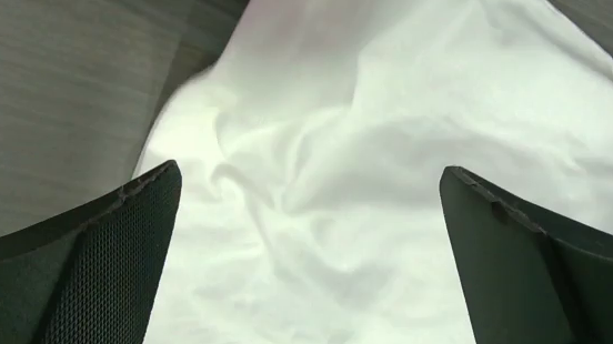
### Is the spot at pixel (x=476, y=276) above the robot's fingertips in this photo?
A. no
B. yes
A

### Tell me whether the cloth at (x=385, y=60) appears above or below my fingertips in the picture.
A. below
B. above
B

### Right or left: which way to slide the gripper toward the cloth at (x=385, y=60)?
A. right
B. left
A

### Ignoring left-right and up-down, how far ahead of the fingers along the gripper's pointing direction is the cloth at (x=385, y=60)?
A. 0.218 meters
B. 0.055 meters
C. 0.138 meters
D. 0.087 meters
C

